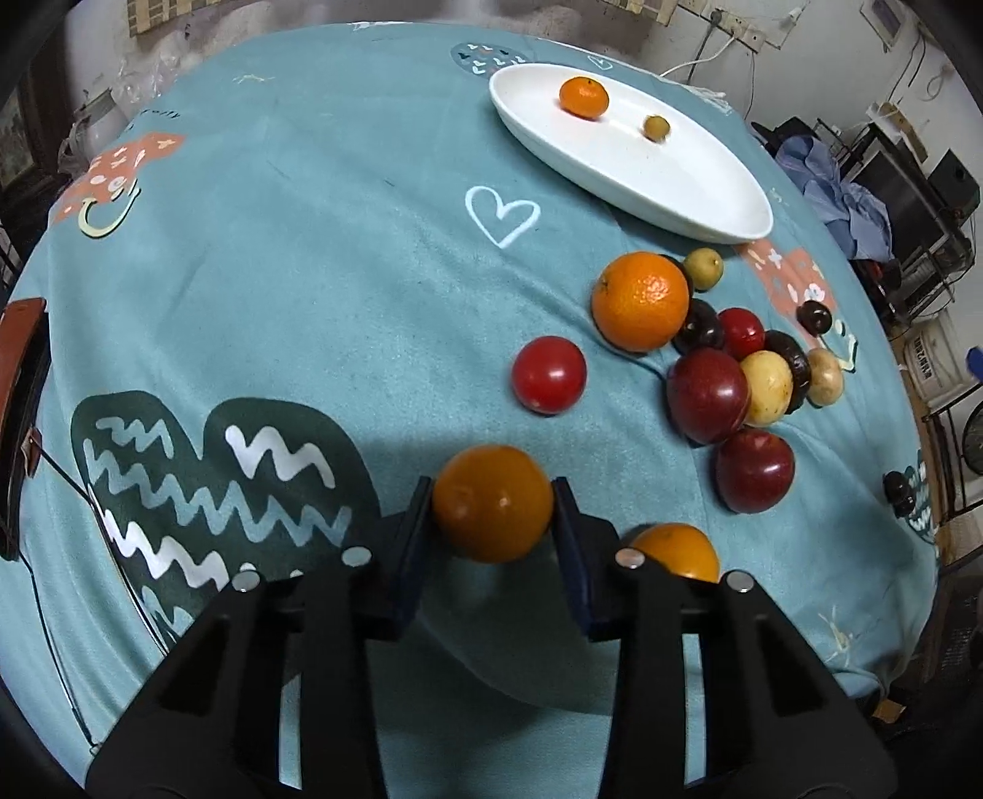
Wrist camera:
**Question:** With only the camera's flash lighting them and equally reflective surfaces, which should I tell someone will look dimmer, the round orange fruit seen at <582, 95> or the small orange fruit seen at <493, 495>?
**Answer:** The round orange fruit

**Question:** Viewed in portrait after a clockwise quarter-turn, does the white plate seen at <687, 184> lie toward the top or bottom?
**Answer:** Bottom

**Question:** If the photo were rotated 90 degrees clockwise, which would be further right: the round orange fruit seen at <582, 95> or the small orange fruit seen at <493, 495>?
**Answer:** The round orange fruit

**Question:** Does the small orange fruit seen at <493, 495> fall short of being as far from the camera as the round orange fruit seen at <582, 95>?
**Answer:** Yes

